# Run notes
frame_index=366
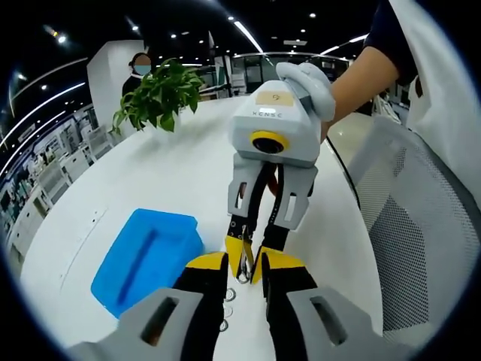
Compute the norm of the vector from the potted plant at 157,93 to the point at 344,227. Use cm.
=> 60.9cm
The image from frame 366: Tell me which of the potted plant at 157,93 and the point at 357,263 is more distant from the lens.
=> the potted plant at 157,93
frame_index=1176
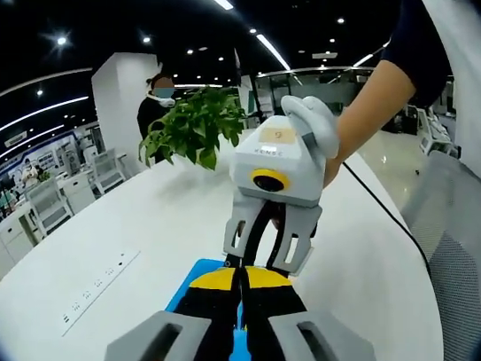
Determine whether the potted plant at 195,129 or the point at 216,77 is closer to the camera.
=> the potted plant at 195,129
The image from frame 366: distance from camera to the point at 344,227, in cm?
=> 21.1cm
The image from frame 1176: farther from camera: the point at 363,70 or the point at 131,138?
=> the point at 363,70
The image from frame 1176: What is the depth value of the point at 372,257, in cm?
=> 23.7cm
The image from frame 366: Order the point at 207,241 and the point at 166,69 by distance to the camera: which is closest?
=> the point at 207,241
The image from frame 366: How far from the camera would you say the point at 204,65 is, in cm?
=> 406.1cm
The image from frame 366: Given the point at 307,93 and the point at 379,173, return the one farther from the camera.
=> the point at 379,173
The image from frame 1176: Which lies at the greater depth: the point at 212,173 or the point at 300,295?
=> the point at 212,173
